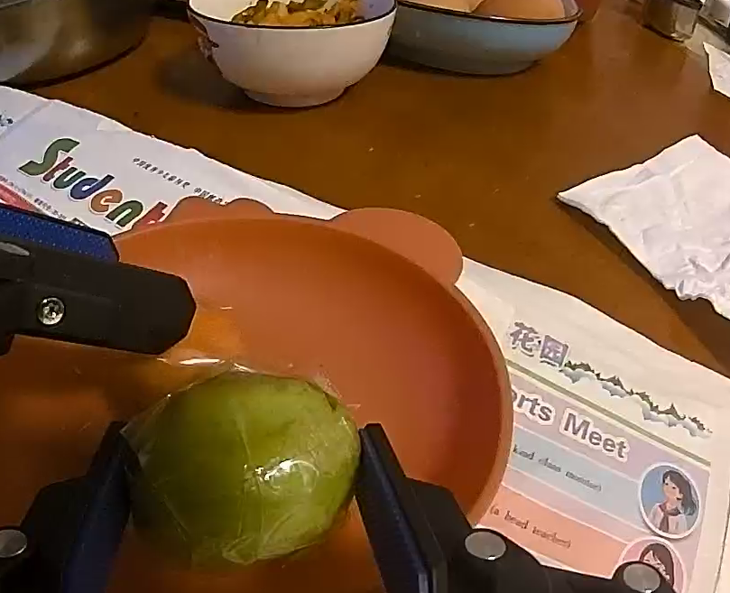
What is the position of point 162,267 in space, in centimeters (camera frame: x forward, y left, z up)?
(18.4, 7.0, 1.0)

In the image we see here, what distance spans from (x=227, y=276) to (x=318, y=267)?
1.24 inches

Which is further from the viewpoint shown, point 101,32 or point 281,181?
point 101,32

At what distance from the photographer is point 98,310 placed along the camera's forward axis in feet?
0.316

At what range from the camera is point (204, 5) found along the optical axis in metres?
0.280

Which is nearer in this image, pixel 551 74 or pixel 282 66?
pixel 282 66

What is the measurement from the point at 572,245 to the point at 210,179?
165 mm

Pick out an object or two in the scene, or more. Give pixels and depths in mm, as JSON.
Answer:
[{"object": "orange bear-eared plate", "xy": [370, 320], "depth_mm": 179}, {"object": "wrapped green fruit", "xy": [246, 469], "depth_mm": 95}]

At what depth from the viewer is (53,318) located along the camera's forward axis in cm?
8.7

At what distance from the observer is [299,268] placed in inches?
7.37

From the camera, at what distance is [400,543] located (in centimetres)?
8.4

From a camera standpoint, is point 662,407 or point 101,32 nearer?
point 662,407

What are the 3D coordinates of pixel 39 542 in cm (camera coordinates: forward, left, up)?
(6.8, 4.8, -3.9)

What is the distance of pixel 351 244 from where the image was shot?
0.185 m

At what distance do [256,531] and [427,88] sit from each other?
29.4 cm

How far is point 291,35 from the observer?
23.8cm

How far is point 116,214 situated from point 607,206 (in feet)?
0.758

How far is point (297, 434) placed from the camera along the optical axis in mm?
101
